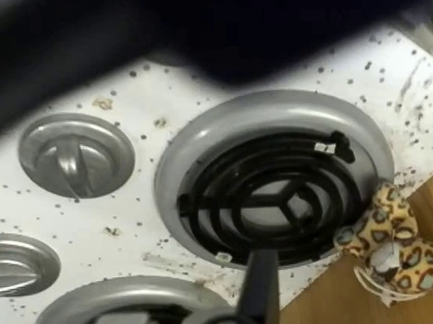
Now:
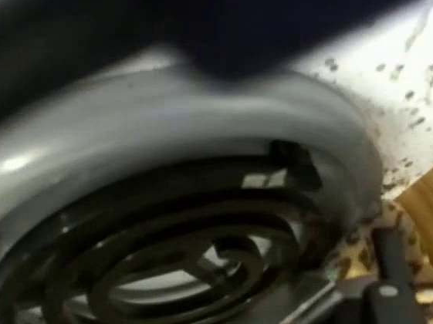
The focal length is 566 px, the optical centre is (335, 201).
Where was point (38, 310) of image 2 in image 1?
[207, 212]
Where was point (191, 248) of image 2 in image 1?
[286, 189]
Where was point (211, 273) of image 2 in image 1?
[293, 215]
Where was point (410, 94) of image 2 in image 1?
[407, 123]
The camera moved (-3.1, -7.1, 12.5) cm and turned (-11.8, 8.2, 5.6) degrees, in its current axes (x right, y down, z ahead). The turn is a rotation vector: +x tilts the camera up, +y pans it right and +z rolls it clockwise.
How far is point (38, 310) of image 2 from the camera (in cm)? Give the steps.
Match in image 1: (207, 212)
Lens distortion: small
Corrected for the turn = (207, 212) rotated by (11.8, -8.2, -5.6) degrees = (111, 110)
Shift in y = 110 - 310 = -200 px
Pixels from centre = 110 - 201 = -91 px
Depth = (focal length · move down - pixels from centre · move ahead) / shift = (566 · (-7.1) - (-91) · 12.5) / (-200) = (-4018.6 - (-1137.5)) / (-200) = -2881.1 / (-200) = 14.4 cm
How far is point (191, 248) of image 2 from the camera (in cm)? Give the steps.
Match in image 1: (286, 189)
Lens distortion: small
Corrected for the turn = (286, 189) rotated by (11.8, -8.2, -5.6) degrees = (193, 78)
Shift in y = 78 - 248 = -170 px
Pixels from centre = 78 - 201 = -123 px
Depth = (focal length · move down - pixels from centre · move ahead) / shift = (566 · (-7.1) - (-123) · 12.5) / (-170) = (-4018.6 - (-1537.5)) / (-170) = -2481.1 / (-170) = 14.6 cm
